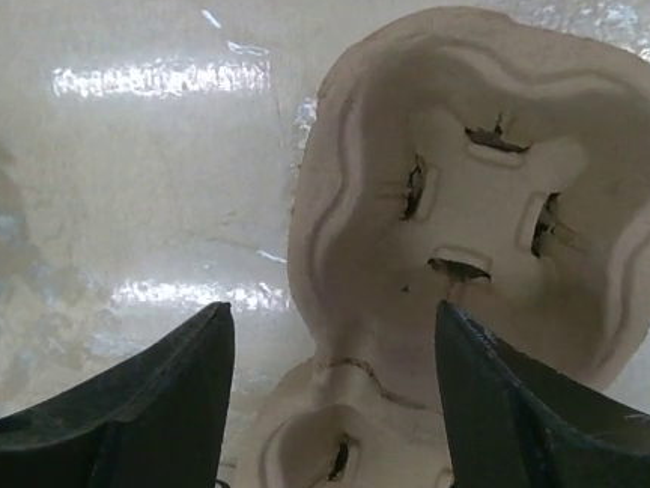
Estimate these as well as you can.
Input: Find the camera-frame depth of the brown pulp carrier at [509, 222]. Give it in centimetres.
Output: Around 19.9 centimetres
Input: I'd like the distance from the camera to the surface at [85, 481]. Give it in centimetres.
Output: Around 6.3 centimetres
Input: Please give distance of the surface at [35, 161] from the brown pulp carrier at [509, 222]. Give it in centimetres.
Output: Around 20.7 centimetres
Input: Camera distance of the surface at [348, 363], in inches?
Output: Around 7.2 inches
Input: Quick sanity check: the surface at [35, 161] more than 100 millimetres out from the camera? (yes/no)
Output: Yes
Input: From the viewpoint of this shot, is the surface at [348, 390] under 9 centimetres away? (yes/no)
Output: No
